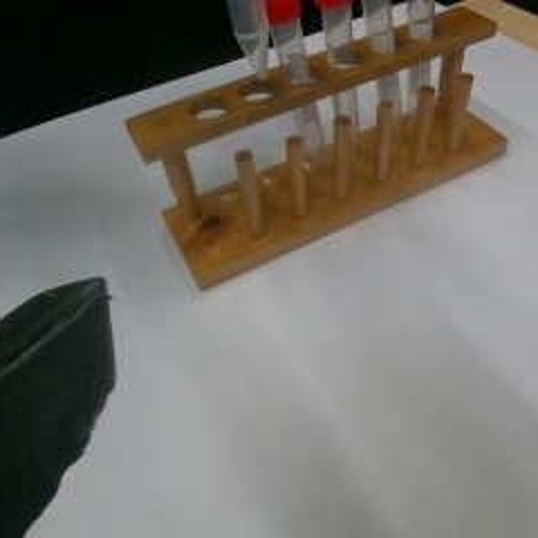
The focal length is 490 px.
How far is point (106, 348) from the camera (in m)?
0.083
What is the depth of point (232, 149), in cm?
38.8
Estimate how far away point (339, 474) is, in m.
0.219
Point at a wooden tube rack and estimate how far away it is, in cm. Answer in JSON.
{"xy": [243, 223], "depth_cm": 30.9}
